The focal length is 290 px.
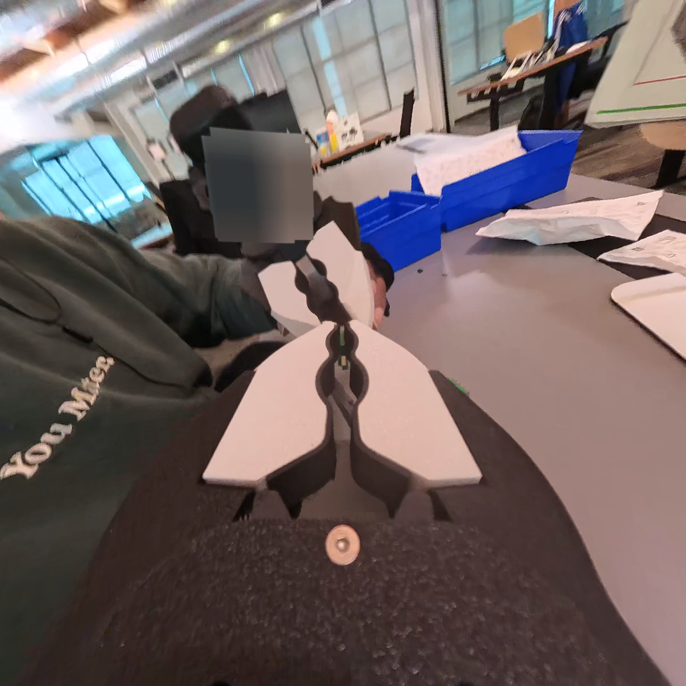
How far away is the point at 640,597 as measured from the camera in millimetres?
172

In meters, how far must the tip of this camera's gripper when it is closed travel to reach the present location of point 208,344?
0.404

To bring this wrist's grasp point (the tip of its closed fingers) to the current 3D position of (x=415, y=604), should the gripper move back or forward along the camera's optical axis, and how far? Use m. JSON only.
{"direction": "back", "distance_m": 0.101}

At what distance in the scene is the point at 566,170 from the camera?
60.1cm

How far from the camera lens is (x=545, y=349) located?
32.8 centimetres

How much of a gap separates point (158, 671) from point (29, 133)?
7566 mm

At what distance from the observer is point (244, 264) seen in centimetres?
22.2

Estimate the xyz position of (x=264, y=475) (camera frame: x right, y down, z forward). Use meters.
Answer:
(-0.017, 0.030, 0.064)

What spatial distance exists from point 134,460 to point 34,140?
7313 mm

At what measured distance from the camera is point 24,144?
4590mm

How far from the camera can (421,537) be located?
1.98 inches

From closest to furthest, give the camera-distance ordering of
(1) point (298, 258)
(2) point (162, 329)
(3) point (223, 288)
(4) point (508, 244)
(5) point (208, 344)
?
(1) point (298, 258)
(2) point (162, 329)
(3) point (223, 288)
(5) point (208, 344)
(4) point (508, 244)

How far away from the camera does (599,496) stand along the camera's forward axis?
21.4 cm

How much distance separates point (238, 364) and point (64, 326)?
0.237 m

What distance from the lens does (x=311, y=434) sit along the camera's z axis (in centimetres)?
7.4

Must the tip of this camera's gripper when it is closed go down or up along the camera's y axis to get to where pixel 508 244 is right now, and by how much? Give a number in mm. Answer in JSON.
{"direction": "up", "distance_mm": 172}

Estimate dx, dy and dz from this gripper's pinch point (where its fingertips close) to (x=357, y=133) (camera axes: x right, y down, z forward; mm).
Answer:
(139, -1952, 2553)

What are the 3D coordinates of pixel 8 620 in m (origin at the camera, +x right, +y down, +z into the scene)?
(-0.181, 0.150, 0.156)

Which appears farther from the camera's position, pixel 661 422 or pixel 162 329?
pixel 162 329

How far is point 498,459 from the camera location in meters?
0.068

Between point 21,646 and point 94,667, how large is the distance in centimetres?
22.2

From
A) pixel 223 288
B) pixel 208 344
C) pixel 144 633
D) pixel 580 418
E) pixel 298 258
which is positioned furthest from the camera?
pixel 208 344

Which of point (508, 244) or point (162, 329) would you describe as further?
point (508, 244)

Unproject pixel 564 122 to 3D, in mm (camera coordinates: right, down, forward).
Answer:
(2532, -2528, 3292)

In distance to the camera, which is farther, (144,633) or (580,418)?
(580,418)

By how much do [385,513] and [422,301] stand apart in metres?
0.330

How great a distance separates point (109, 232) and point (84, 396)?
22.2 cm
